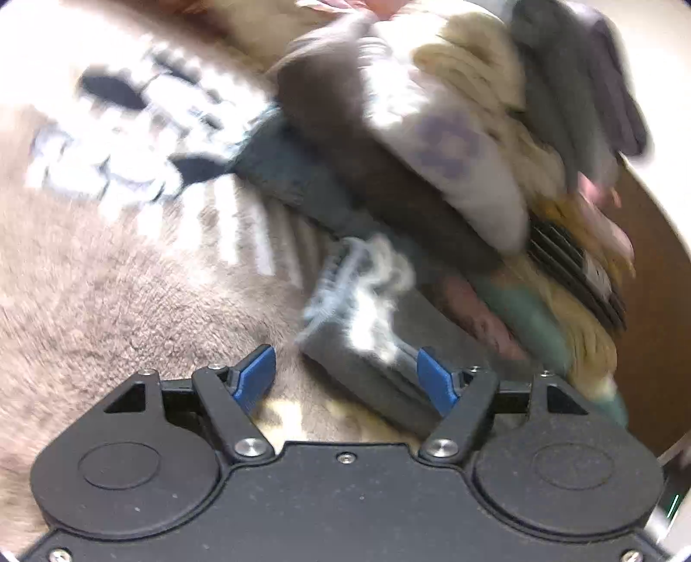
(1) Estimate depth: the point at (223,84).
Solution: 31.0 cm.
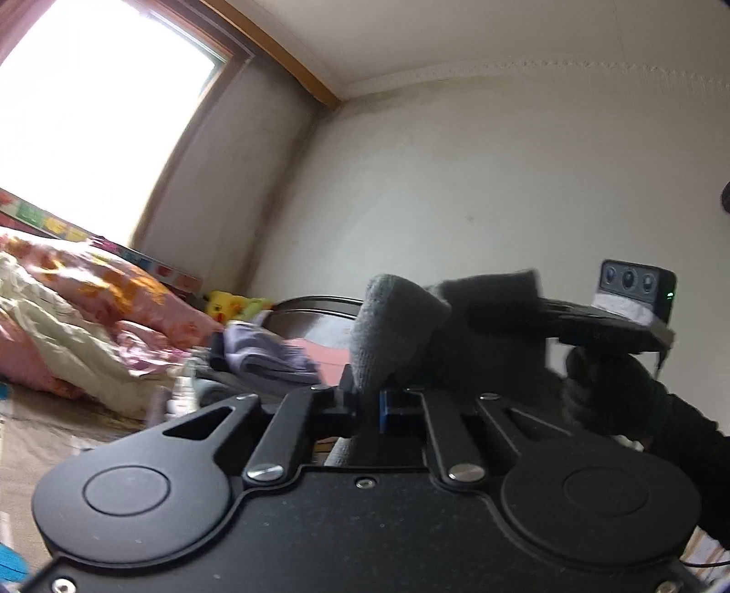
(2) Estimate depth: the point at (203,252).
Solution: 185.3 cm.
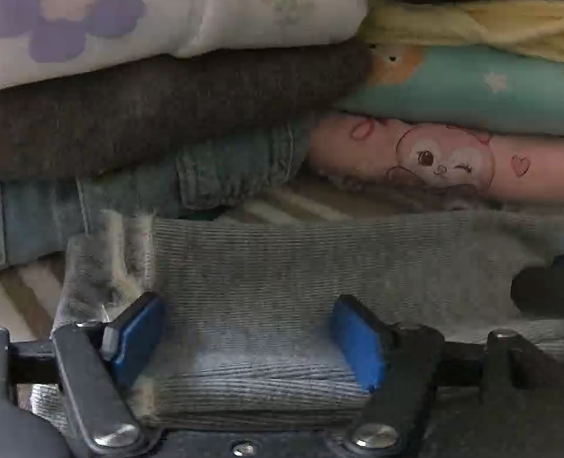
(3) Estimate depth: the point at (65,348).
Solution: 8.5 cm.
